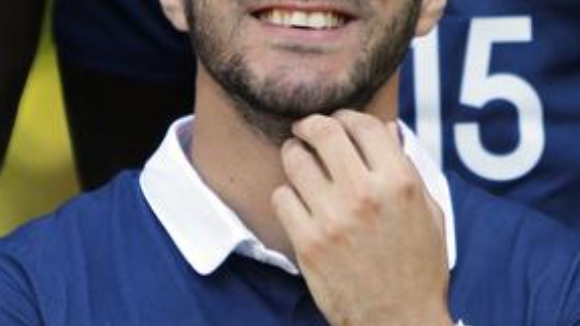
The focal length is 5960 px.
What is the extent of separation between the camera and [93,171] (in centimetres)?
791

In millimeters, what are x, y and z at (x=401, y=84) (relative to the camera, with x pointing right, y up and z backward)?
(134, 95, -7196)

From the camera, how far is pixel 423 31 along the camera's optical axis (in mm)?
6497

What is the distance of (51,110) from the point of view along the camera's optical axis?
8.47 meters

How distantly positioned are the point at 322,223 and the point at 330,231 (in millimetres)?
19

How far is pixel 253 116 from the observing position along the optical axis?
6172 millimetres

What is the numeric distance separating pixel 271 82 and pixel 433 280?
0.39 meters

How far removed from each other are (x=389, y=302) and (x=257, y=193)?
0.50m

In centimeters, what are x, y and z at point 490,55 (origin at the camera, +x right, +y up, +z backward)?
(24, 13, -724)

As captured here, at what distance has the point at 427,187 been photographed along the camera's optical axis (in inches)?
247

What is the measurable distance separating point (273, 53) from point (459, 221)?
0.30 meters

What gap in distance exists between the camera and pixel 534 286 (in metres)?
6.07

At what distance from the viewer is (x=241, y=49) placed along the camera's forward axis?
20.2 ft

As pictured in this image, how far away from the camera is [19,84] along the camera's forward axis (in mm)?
7692

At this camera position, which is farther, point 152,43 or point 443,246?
point 152,43

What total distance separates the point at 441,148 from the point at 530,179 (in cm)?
12

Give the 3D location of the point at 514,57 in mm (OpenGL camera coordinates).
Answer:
(272, 128, -7236)

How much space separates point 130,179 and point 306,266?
60cm

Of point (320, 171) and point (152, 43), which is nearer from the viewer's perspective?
point (320, 171)

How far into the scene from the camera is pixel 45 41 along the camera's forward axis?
8520 millimetres
